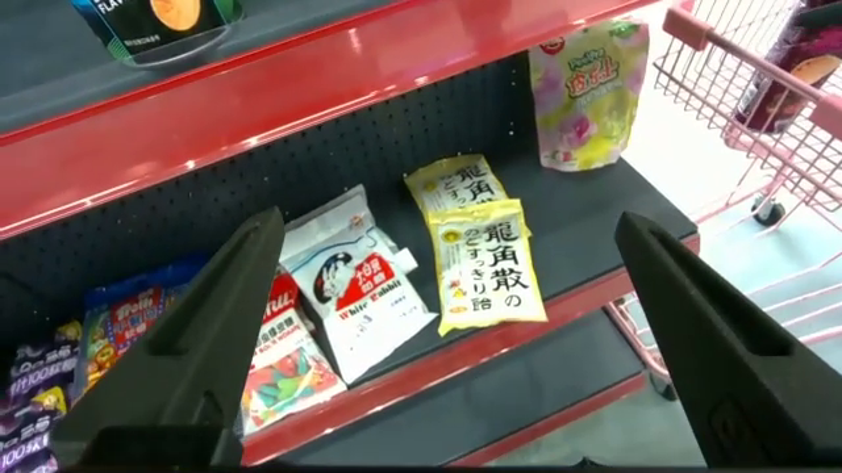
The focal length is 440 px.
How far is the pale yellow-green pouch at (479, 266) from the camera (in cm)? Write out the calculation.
True span ~ 12.3 cm
Edges: (437, 272), (531, 259)
Span in pixels = sqrt((531 - 437)**2 + (272 - 259)**2) = 95 px
Distance = focal length * true span / span in pixels = 440 * 12.3 / 95 = 57.0 cm
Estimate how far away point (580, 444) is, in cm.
90.6
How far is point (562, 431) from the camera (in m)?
0.92
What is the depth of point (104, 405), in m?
0.07
